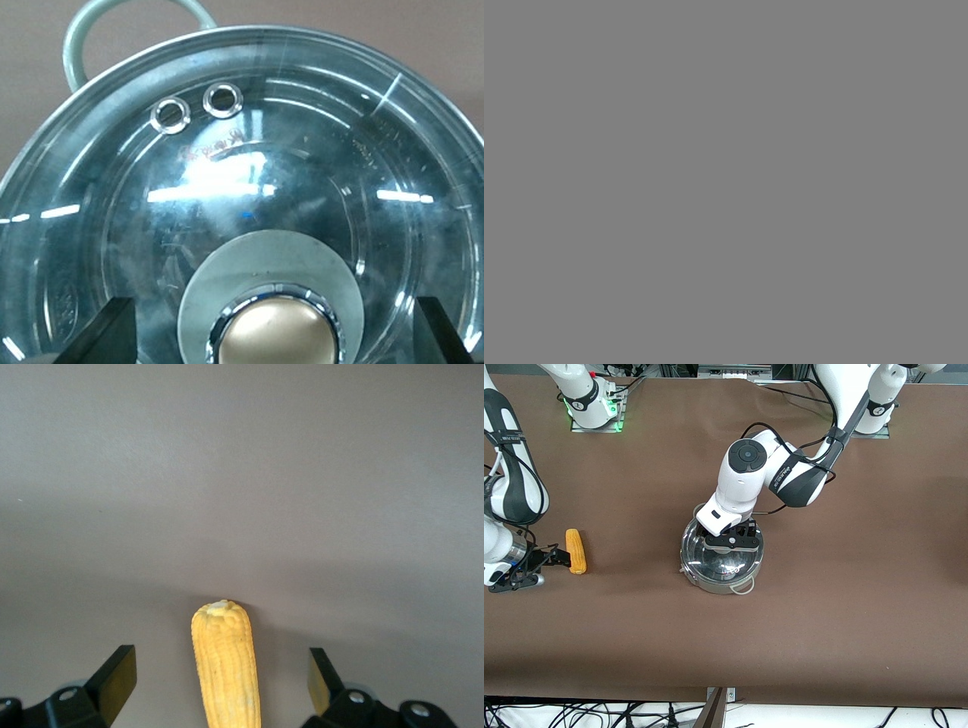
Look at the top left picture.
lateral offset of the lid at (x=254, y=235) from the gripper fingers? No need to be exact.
1 centimetre left.
